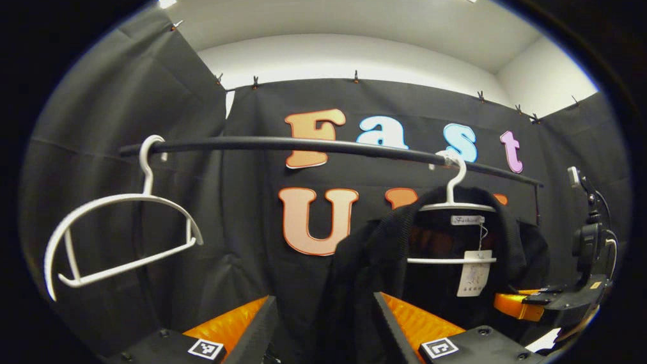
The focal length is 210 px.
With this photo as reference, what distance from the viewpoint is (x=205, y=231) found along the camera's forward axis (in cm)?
71.5

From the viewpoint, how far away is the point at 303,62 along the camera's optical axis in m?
1.13

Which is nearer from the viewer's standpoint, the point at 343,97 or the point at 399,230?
the point at 399,230

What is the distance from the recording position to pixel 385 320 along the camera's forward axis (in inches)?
3.63

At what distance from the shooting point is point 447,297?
24.0cm

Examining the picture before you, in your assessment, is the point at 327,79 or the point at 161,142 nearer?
the point at 161,142

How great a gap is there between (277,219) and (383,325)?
84.3cm

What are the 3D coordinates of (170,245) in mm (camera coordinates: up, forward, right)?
(-221, 506, -511)

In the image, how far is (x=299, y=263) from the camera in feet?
2.78

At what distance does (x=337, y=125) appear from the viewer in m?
0.95

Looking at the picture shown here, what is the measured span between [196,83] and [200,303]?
3.500 ft

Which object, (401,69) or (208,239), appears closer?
(208,239)

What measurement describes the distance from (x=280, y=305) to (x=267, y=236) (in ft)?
1.37

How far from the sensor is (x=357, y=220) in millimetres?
812

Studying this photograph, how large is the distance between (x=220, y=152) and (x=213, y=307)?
0.80 m

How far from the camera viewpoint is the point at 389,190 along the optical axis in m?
0.82

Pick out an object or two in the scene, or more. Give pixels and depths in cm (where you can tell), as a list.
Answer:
- white hanger (451,195)
- black knit garment (364,290): 28.5 cm
- paper tag (474,272): 22.2 cm
- black rail (312,144): 25.4 cm

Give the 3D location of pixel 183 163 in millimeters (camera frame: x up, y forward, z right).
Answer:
(95, 637, -524)
